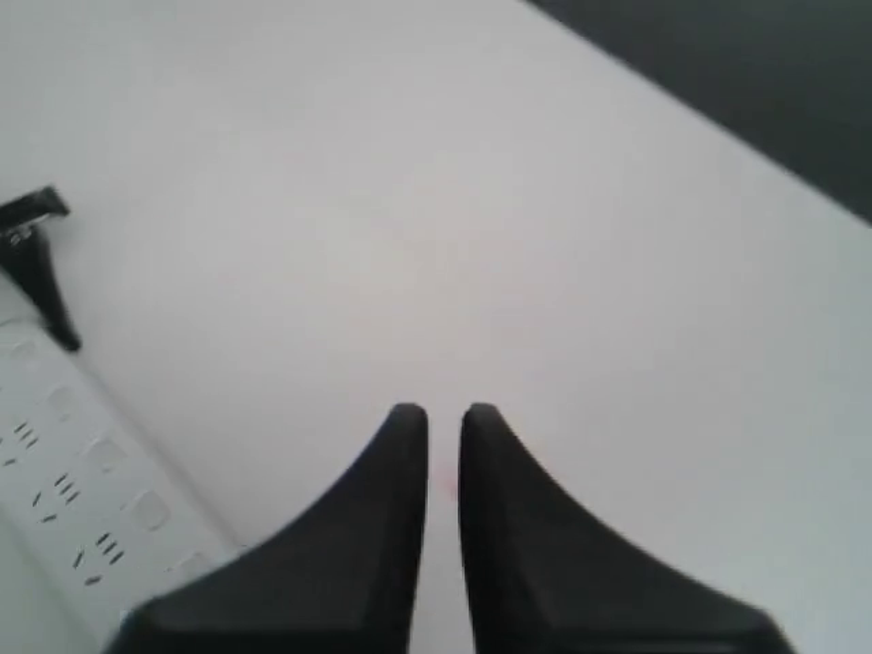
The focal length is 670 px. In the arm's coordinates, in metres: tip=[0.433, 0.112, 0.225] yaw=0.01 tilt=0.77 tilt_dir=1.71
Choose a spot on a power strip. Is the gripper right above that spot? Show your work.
Power strip: at (82, 518)
Going straight down, the gripper lands at: (484, 554)
Gap right in the image ~ -0.202 m
Gap up in the image ~ 0.016 m
Image right, in the arm's axes = (cos(yaw), sin(yaw)) = (cos(0.01), sin(0.01)) = (1.000, 0.010)
Image up, in the arm's axes = (-sin(yaw), cos(yaw)) = (-0.010, 1.000)
Move = gap right * image right + gap up * image up = -0.202 * (1.000, 0.010) + 0.016 * (-0.010, 1.000) = (-0.202, 0.014) m
Target = tip + move = (0.433, 0.112) + (-0.202, 0.014) = (0.231, 0.126) m
Length of the move = sqrt((-0.202)**2 + 0.014**2) = 0.202 m
Lined up (within 0.02 m)? 0.202 >= 0.02, so no
